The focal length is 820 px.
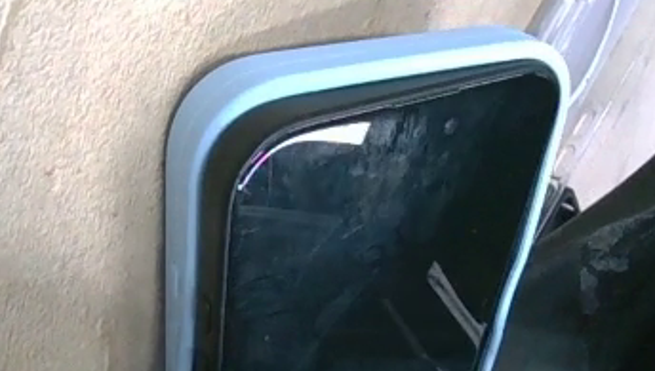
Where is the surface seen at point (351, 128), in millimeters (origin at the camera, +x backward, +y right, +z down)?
(-131, 3, -9)

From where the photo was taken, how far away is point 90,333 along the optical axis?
129 mm

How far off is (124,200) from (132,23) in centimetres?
2.7

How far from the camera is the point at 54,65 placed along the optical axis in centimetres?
10.3

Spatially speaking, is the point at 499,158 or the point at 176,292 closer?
the point at 176,292

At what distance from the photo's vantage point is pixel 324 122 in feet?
0.417

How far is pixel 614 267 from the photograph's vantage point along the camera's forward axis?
0.676 ft

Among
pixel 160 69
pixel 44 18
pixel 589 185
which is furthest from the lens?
pixel 589 185

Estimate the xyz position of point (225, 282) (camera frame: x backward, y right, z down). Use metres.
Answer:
(-0.129, -0.016, 0.016)

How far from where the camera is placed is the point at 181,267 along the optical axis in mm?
131

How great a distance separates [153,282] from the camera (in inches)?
5.40

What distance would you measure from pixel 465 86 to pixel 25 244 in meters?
0.077

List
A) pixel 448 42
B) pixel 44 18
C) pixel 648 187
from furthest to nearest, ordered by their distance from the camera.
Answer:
pixel 648 187, pixel 448 42, pixel 44 18

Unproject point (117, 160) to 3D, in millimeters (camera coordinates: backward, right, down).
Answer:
(-119, -31, -4)

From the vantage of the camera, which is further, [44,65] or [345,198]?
[345,198]

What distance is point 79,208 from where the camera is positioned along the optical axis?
116 mm

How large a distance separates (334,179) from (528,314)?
87 mm

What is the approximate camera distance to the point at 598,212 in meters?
0.205

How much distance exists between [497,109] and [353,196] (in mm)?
32

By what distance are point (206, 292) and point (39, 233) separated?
30 mm

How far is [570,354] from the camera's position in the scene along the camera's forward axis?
21.4 centimetres

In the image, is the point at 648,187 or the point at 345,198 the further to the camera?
the point at 648,187

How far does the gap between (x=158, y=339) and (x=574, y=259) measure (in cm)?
10.4
